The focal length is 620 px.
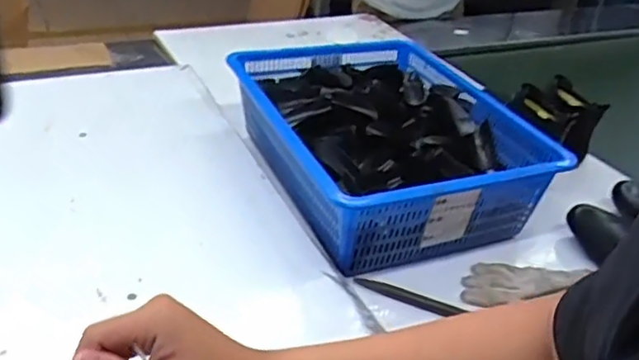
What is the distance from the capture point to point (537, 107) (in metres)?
1.05

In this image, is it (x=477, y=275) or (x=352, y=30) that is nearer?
(x=477, y=275)

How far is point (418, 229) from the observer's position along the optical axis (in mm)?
814

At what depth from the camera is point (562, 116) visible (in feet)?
3.41

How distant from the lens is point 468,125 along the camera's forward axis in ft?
3.21

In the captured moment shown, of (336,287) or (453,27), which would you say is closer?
(336,287)

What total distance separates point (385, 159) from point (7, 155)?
0.55 metres

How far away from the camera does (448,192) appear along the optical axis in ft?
2.52

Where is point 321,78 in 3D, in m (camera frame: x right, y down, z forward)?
(0.003, -0.157, 0.970)

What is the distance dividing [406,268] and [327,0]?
2058mm

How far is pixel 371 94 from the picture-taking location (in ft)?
3.13

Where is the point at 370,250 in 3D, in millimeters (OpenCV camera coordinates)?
(65, 90, 800)

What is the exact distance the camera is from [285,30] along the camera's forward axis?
153.7cm

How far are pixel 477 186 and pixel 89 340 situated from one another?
51.9cm

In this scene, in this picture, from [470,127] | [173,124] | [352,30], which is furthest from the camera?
[352,30]

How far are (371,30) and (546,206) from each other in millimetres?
771

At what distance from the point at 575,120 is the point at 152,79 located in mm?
753

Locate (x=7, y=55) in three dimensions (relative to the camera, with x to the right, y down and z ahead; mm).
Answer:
(-669, -267, 1341)

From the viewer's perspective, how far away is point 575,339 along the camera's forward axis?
340 mm

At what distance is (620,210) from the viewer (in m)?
0.94

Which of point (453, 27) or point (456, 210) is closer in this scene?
point (456, 210)

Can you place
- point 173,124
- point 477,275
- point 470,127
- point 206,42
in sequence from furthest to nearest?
point 206,42 > point 173,124 > point 470,127 > point 477,275

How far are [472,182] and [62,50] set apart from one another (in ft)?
3.20
